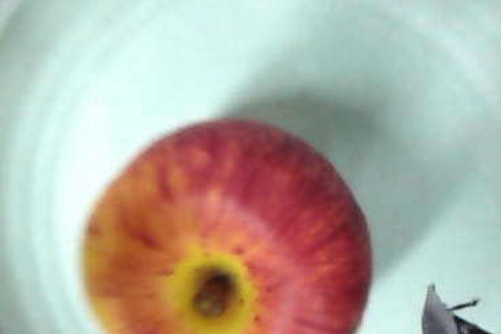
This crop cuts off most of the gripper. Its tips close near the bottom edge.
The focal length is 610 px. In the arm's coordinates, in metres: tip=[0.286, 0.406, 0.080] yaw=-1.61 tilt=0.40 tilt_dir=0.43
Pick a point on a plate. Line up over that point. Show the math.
Plate: at (45, 122)
Spot straight below the gripper: (216, 320)
Offset right in the image ≈ -0.069 m
Offset up in the image ≈ 0.050 m
Image right, in the arm's axes = (cos(yaw), sin(yaw)) = (cos(-1.61), sin(-1.61)) = (-0.039, -0.999)
Image up, in the arm's axes = (-sin(yaw), cos(yaw)) = (0.999, -0.039)
Move = offset right × image right + offset up × image up = -0.069 × (-0.039, -0.999) + 0.050 × (0.999, -0.039) = (0.053, 0.067) m
New position = tip + move = (0.286, 0.406) + (0.053, 0.067) = (0.339, 0.473) m
Length of the move = √(0.053² + 0.067²) = 0.085 m
Lined up before the move (within 0.02 m)? 0.085 ≥ 0.02, so no
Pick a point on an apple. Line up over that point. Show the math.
Apple: at (228, 261)
Spot straight below the gripper: (216, 320)
Offset right in the image ≈ 0.002 m
Offset up in the image ≈ 0.013 m
Image right, in the arm's axes = (cos(yaw), sin(yaw)) = (cos(-1.61), sin(-1.61)) = (-0.039, -0.999)
Image up, in the arm's axes = (-sin(yaw), cos(yaw)) = (0.999, -0.039)
Move = offset right × image right + offset up × image up = 0.002 × (-0.039, -0.999) + 0.013 × (0.999, -0.039) = (0.013, -0.003) m
New position = tip + move = (0.286, 0.406) + (0.013, -0.003) = (0.299, 0.403) m
Length of the move = √(0.013² + (-0.003)²) = 0.013 m
Lined up before the move (within 0.02 m)? 0.013 < 0.02, so yes
